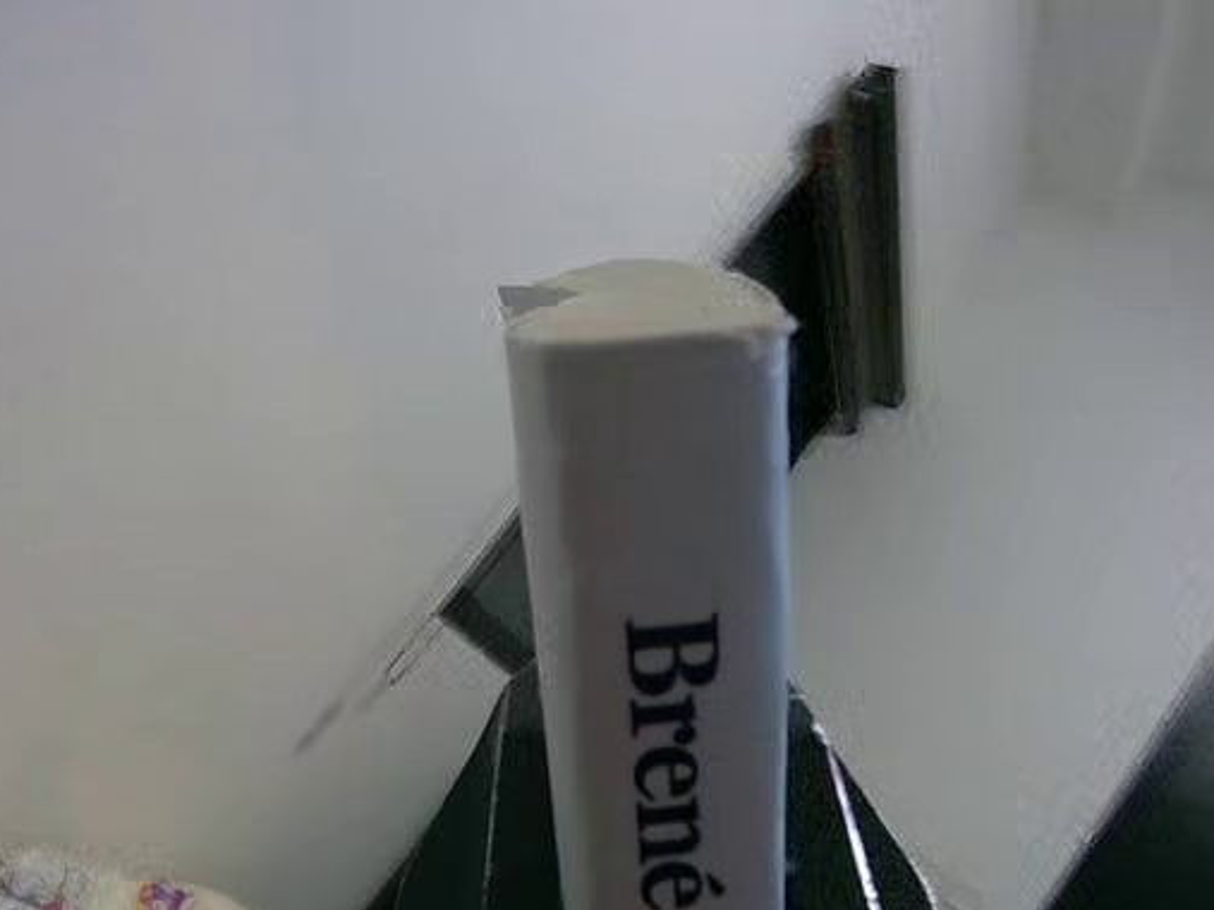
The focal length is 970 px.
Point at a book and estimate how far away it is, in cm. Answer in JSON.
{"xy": [645, 365], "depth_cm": 5.6}
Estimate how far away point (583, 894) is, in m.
0.064
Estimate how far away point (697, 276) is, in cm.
6.6
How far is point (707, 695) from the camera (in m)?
0.061
